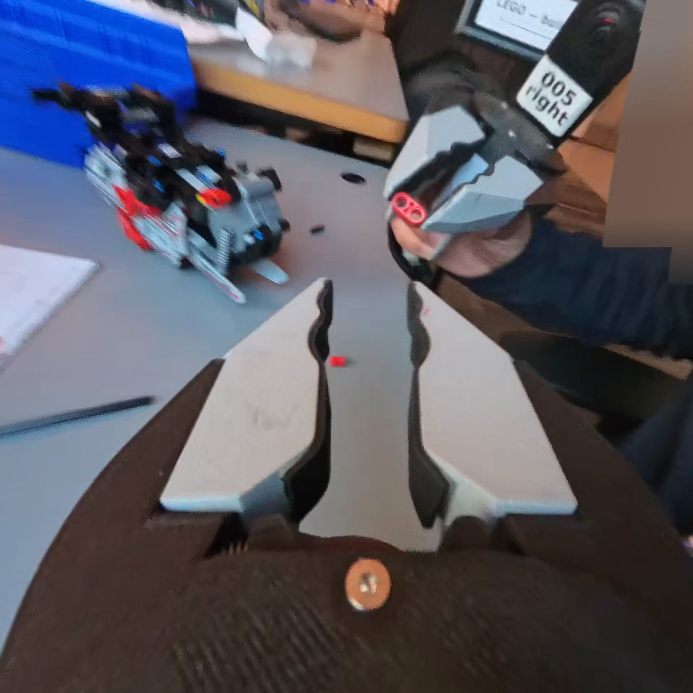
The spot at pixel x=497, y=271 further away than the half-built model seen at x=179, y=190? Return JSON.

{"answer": true}

